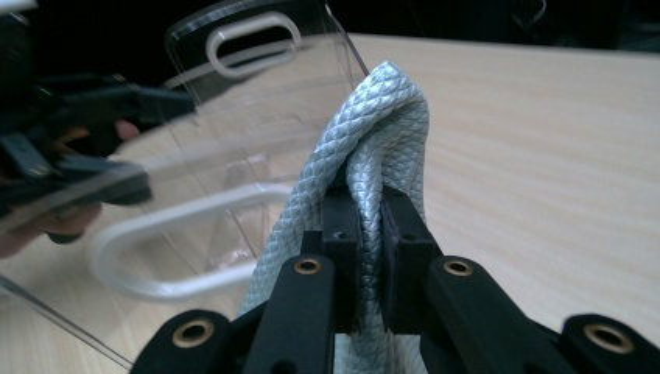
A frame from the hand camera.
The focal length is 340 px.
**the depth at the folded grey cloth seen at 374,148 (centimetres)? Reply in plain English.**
The distance between the lens and the folded grey cloth seen at 374,148 is 9.3 centimetres.

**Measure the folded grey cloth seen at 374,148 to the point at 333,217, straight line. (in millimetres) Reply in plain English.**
In the real scene, the folded grey cloth seen at 374,148 and the point at 333,217 are separated by 23 millimetres, point to point.

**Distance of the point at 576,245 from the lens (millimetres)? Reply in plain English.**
The point at 576,245 sits 211 millimetres from the camera.

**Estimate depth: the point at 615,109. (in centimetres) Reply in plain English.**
The point at 615,109 sits 30.0 centimetres from the camera.

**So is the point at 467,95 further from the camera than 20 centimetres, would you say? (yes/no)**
yes

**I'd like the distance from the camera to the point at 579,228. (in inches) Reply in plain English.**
From where the picture was taken, the point at 579,228 is about 8.6 inches away.

